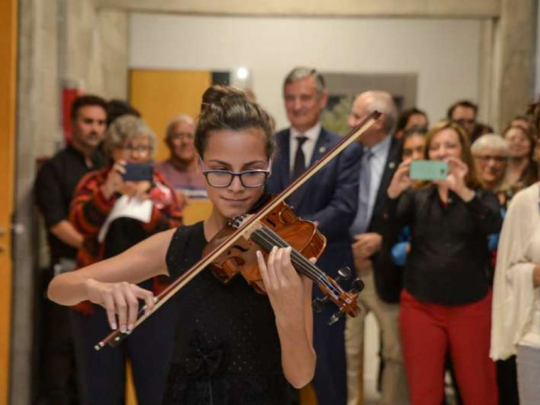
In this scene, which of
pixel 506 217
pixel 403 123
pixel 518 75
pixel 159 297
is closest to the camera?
pixel 159 297

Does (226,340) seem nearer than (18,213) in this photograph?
Yes

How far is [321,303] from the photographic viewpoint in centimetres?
214

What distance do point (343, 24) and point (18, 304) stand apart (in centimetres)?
497

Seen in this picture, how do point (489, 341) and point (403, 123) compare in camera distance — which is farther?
point (403, 123)

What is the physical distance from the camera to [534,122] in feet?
12.1

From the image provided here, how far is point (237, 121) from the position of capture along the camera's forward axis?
2.29 meters

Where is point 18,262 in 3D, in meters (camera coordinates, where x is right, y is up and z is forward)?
(-1.27, -0.30, 5.18)

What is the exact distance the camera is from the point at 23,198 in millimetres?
5184

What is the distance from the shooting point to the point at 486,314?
13.6 feet

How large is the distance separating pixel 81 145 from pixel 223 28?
4.21 metres

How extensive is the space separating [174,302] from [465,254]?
121 cm

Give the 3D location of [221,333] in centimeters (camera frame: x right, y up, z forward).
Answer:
(-11, -29, 226)

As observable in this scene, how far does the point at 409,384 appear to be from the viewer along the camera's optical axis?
424cm

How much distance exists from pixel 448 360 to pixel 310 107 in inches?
50.1

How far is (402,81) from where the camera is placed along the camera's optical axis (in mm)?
9220

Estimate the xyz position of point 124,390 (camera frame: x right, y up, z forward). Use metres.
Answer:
(-0.62, -0.80, 4.34)

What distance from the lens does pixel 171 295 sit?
208cm

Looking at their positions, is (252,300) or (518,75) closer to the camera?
(252,300)

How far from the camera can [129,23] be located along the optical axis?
9.05m

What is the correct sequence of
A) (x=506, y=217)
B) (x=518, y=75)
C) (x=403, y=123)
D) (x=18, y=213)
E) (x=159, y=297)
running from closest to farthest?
(x=159, y=297)
(x=506, y=217)
(x=18, y=213)
(x=403, y=123)
(x=518, y=75)

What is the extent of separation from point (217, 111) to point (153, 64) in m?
6.91

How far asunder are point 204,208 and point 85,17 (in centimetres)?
162
